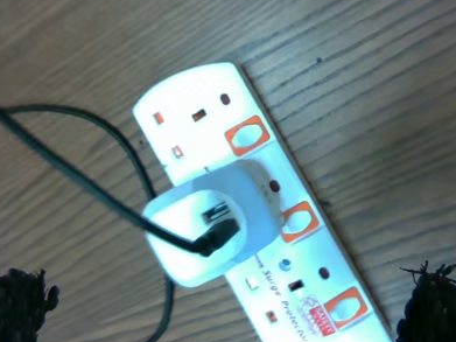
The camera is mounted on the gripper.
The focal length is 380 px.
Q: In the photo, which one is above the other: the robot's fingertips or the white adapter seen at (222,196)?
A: the white adapter seen at (222,196)
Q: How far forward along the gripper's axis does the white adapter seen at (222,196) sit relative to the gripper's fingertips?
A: 3 inches
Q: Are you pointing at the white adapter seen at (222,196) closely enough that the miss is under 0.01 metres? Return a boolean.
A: false
